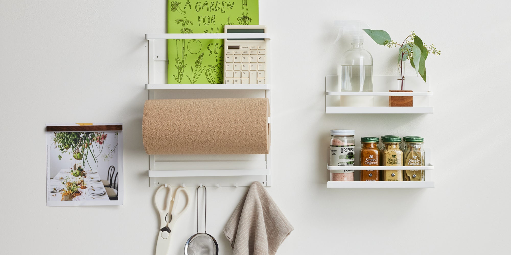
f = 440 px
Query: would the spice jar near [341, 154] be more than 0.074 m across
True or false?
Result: false
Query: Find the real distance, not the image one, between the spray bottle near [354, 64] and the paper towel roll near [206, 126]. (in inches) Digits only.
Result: 14.6
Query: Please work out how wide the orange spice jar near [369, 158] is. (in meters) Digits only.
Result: 0.042
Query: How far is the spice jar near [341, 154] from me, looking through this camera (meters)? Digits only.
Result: 0.986
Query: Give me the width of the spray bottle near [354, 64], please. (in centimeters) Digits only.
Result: 7.8
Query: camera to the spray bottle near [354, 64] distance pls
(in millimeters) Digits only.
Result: 1009
